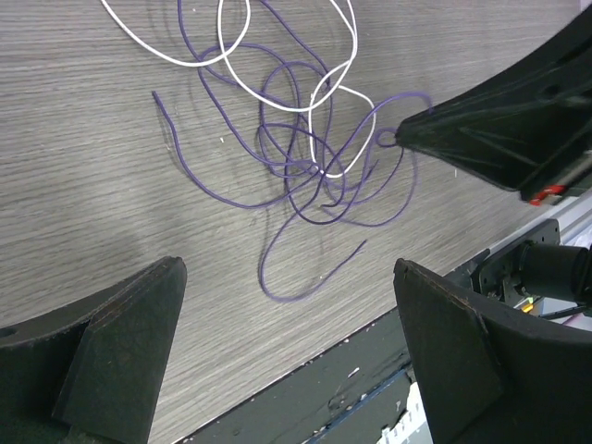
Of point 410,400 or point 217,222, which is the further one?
point 410,400

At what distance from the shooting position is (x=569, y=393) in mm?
57

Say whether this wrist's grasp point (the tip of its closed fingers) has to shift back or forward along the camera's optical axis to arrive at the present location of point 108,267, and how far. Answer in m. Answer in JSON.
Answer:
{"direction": "forward", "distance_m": 0.048}

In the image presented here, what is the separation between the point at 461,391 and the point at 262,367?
184mm

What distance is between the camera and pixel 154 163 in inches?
8.20

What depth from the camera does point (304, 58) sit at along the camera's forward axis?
26.2 cm

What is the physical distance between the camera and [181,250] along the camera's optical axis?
0.718ft

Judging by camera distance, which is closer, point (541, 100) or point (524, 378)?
point (524, 378)

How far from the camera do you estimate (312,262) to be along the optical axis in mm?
273

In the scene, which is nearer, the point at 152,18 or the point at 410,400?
the point at 152,18

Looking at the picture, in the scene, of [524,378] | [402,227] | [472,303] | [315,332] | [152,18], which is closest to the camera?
[524,378]

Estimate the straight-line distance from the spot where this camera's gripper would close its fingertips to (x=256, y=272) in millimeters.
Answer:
102

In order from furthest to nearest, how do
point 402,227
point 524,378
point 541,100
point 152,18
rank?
point 402,227, point 152,18, point 541,100, point 524,378

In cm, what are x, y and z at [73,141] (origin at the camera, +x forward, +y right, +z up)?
(18.6, -11.5, 4.2)

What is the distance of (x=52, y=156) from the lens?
181 mm

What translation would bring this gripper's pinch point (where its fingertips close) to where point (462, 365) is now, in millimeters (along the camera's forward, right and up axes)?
(-59, 45, -17)

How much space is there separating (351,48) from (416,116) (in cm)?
10.0

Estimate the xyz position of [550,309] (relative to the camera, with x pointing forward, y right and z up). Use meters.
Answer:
(0.483, 0.342, -0.115)

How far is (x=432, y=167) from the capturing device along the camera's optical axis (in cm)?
34.7

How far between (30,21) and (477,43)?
394 mm

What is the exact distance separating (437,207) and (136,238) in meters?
0.28

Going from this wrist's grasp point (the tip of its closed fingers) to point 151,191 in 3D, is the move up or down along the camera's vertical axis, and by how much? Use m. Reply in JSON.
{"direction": "up", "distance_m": 0.037}

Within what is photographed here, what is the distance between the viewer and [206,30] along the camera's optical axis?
0.728 ft

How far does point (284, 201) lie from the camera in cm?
25.8

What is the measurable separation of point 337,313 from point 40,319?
0.756 feet

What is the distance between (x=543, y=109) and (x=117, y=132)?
0.23 metres

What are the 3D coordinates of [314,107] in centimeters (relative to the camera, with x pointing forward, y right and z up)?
(26.9, 1.3, 8.6)
